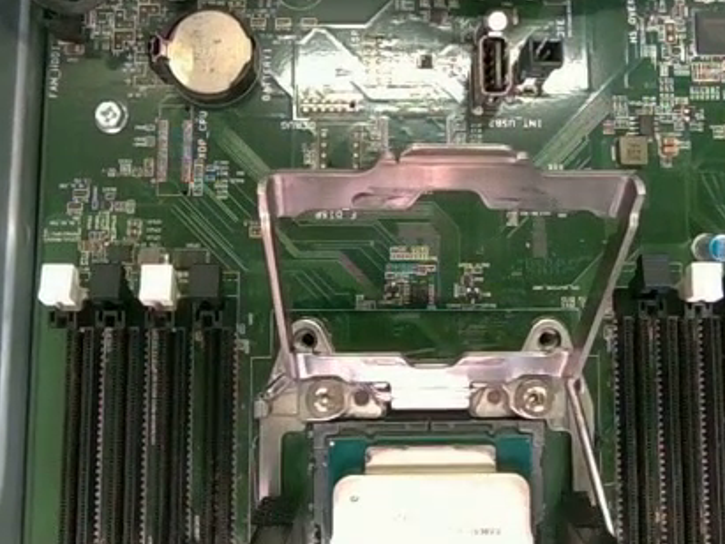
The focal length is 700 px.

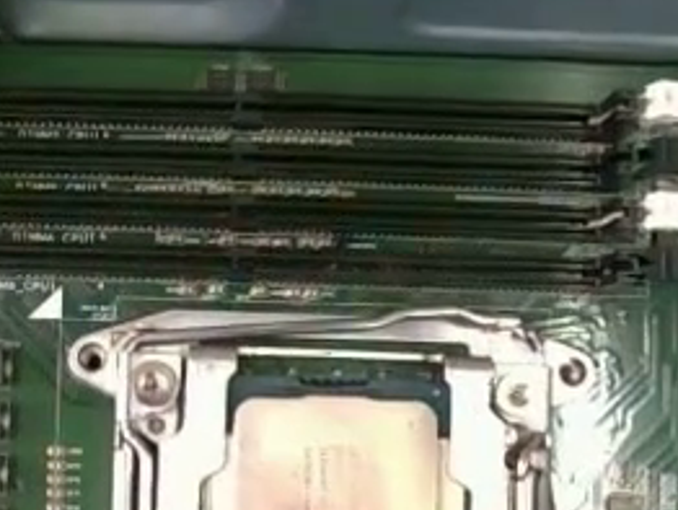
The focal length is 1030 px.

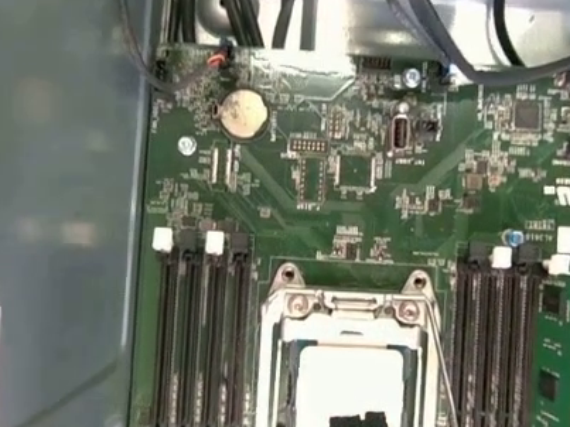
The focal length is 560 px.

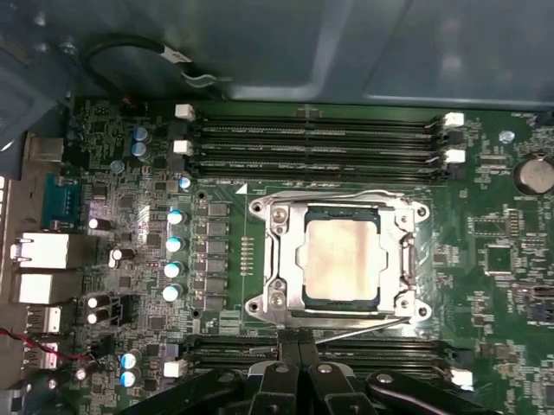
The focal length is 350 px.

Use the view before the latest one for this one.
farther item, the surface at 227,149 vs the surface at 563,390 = The surface at 227,149
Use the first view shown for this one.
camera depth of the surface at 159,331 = 0.158 meters
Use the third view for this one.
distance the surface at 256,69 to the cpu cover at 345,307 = 0.108 meters
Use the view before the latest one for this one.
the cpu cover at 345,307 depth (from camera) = 0.231 meters
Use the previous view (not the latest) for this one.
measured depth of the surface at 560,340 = 0.210 meters
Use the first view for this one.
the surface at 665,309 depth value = 0.153 meters
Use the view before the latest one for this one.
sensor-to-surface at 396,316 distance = 0.230 meters
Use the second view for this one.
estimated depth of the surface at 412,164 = 0.208 meters
